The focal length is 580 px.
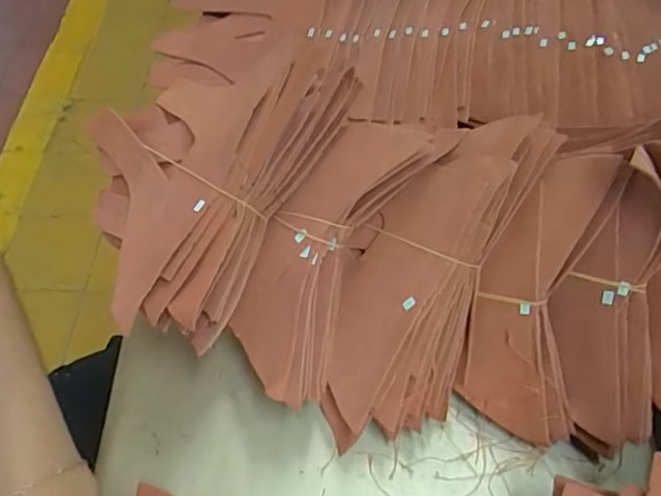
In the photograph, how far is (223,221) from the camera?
337mm

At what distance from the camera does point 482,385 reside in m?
0.369

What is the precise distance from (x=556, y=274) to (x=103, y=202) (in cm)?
32.7

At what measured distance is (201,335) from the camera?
1.116 ft

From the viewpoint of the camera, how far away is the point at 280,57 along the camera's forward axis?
35.4 centimetres

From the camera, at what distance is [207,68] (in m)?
0.544

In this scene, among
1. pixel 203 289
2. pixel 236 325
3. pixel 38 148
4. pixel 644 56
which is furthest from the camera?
pixel 38 148

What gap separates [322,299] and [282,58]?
147mm

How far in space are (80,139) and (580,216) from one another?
4.687 ft

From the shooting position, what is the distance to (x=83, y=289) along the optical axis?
127.9 centimetres

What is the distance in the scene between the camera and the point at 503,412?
1.200 ft

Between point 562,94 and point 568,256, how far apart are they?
0.209 metres

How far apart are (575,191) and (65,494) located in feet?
1.047

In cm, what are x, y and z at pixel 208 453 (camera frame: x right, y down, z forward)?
(-7.7, 13.0, 36.8)

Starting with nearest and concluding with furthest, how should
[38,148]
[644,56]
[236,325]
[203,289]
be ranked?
[203,289]
[236,325]
[644,56]
[38,148]

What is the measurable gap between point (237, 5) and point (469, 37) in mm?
225

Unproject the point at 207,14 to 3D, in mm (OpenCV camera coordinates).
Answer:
(-123, -233, 583)

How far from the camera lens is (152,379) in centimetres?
39.6

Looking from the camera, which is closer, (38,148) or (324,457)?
(324,457)

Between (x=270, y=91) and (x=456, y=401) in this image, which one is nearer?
(x=270, y=91)

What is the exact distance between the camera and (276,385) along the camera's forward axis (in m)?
0.343

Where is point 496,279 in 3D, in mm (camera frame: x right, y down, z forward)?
(101, 19, 356)

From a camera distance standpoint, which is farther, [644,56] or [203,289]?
[644,56]
